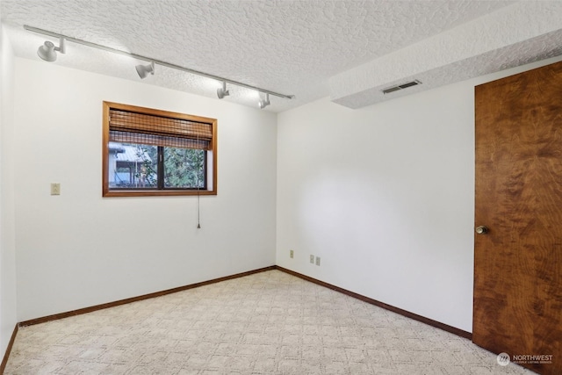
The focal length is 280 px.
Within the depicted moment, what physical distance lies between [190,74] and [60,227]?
6.30ft

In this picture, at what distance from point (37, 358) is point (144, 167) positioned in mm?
1954

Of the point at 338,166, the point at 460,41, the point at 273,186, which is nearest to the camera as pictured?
the point at 460,41

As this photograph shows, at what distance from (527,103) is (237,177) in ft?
10.1

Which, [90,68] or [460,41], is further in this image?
[90,68]

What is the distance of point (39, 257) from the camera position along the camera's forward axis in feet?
8.41

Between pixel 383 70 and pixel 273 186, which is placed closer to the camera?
pixel 383 70

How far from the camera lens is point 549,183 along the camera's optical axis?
1863 mm

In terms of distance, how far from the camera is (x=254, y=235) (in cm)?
412

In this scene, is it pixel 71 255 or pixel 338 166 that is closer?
pixel 71 255

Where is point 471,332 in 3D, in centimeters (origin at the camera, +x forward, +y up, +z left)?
(234, -120, -157)

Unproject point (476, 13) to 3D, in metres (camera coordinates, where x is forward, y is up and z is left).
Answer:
(1.87, 1.15, -1.29)

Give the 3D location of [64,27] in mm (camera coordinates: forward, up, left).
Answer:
(2059, 1163, 1575)

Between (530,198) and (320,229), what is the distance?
2.18m

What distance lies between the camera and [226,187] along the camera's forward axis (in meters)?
3.81

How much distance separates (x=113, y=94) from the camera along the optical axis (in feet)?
9.65

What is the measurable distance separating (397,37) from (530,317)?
2.22 m

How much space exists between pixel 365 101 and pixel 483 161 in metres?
1.26

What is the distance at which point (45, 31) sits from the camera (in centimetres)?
210

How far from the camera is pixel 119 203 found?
2.99 meters

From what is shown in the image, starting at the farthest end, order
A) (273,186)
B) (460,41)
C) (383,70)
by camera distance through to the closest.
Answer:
(273,186), (383,70), (460,41)

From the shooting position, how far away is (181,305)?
301cm

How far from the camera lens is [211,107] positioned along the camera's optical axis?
144 inches
